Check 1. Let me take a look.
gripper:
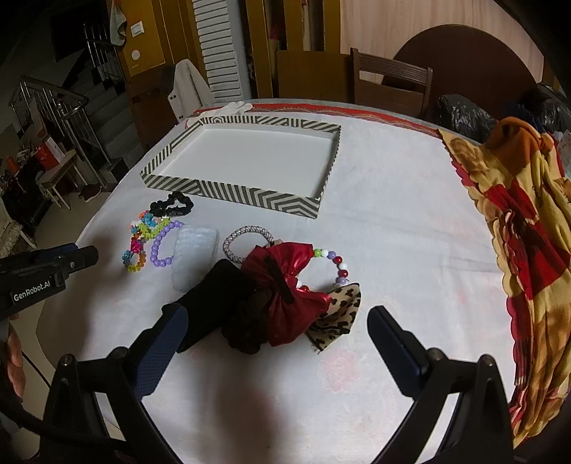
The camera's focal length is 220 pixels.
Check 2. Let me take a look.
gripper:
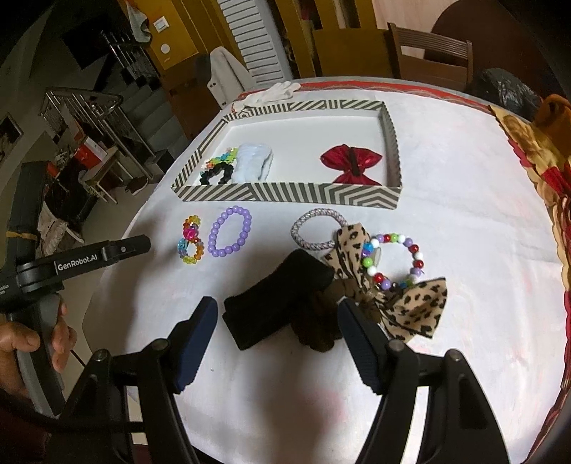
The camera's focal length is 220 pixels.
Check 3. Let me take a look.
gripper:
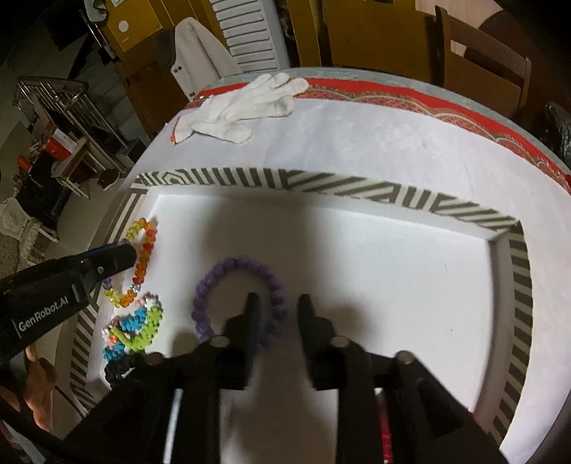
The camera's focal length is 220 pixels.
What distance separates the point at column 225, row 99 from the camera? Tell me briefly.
24.9 cm from the camera.

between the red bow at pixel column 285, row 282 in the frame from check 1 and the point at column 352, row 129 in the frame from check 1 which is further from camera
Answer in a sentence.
That would be the point at column 352, row 129 in the frame from check 1.

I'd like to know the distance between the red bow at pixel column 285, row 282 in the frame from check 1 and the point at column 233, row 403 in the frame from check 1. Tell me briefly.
About 13.3 cm apart.

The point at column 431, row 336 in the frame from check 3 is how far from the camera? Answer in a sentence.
I'd estimate 10.2 cm.

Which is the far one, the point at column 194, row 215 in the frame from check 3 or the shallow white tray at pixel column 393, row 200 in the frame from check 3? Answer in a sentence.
The farther one is the point at column 194, row 215 in the frame from check 3.

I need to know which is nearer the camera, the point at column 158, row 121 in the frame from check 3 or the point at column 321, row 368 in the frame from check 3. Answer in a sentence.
The closer one is the point at column 321, row 368 in the frame from check 3.

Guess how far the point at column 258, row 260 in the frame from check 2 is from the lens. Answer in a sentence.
It's about 24.5 cm away.

